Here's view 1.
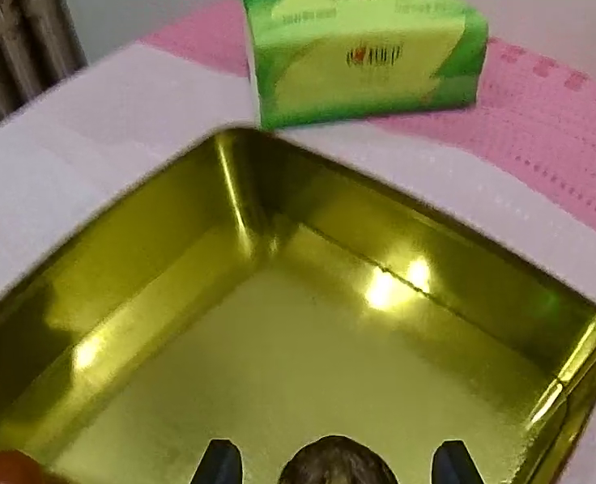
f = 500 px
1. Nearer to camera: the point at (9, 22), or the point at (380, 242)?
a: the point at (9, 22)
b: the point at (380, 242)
b
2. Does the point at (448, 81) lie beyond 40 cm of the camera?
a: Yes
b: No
b
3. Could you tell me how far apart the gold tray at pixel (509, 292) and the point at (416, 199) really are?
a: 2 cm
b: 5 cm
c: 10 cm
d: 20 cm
b
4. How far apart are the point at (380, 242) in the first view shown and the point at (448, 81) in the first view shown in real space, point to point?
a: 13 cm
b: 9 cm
a
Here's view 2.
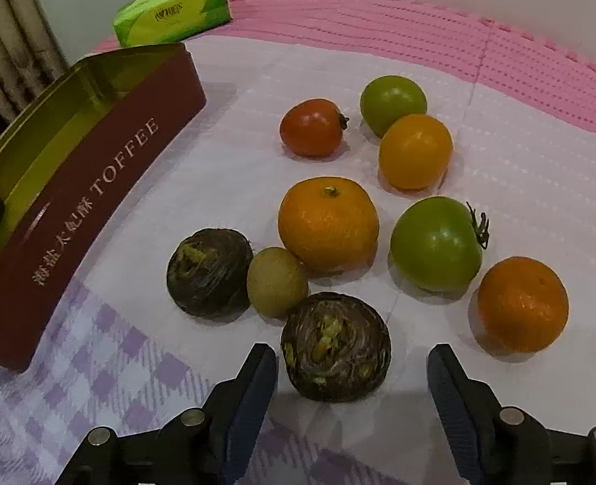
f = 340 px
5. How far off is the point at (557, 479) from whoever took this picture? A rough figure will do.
4 cm
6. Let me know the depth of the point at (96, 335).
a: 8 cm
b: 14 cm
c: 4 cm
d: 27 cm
b
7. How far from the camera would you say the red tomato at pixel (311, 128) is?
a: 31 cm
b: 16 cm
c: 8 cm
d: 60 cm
b
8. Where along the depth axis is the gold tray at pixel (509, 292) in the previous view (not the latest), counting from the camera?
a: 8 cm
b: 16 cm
b
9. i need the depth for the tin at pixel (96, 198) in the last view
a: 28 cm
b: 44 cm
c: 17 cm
c
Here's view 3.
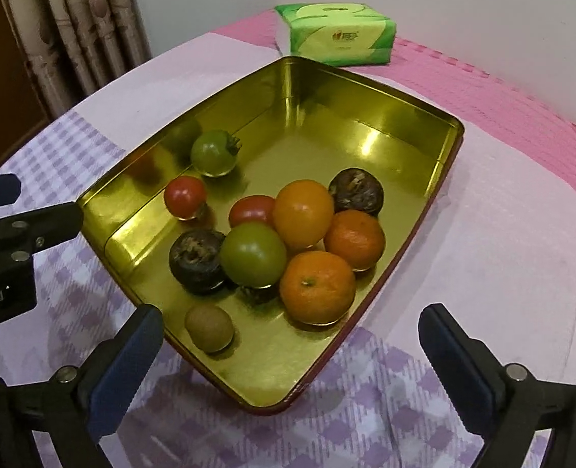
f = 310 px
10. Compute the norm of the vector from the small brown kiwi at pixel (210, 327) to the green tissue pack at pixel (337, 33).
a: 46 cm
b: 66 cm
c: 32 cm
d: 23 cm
c
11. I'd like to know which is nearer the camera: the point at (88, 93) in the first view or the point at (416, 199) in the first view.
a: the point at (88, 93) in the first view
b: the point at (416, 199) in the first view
b
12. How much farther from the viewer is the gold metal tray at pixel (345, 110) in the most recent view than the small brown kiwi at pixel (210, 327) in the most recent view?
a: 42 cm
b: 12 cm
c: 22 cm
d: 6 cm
b
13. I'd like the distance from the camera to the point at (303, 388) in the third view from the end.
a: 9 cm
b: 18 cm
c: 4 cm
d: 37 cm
b
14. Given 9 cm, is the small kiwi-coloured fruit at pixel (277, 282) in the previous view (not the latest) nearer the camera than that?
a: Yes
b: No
b
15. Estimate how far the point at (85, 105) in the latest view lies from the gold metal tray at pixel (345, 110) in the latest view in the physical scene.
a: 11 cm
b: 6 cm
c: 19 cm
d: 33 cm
d
